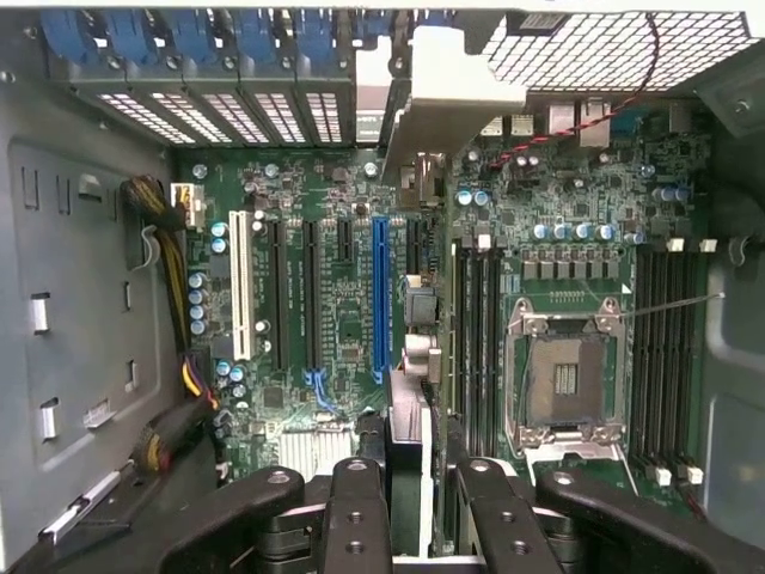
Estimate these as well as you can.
Q: quick one: x, y, z of the empty processor socket from the camera in m? axes x right, y forward, z up.
A: (0.114, 0.295, -0.053)
Q: camera frame is x right, y forward, z up. where is the gpu, in m?
A: (0.006, 0.124, -0.041)
